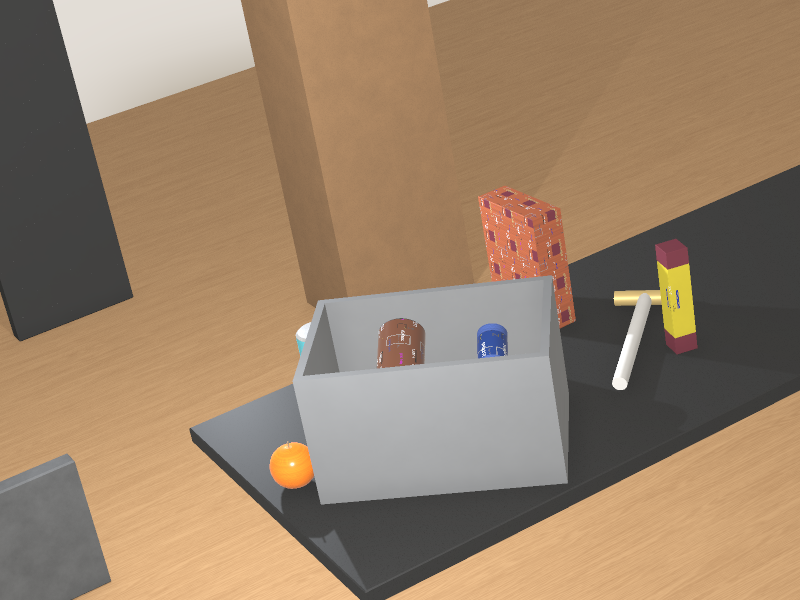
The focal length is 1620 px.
Q1. What's the camera's distance to the hammer at (x=634, y=330)?
(A) 4.7 m
(B) 2.8 m
A1. B

Q2. Depth-wise, point (x=196, y=383) or the box at (x=527, y=243): which comes first?
(A) the box at (x=527, y=243)
(B) point (x=196, y=383)
A2. A

Q3. Tell me the distance between the camera and point (x=541, y=165).
(A) 3.0 m
(B) 19.9 m
(C) 5.6 m
(D) 10.6 m
A3. C

Q4. depth of point (x=93, y=314)
(A) 5.1 m
(B) 3.2 m
A4. A

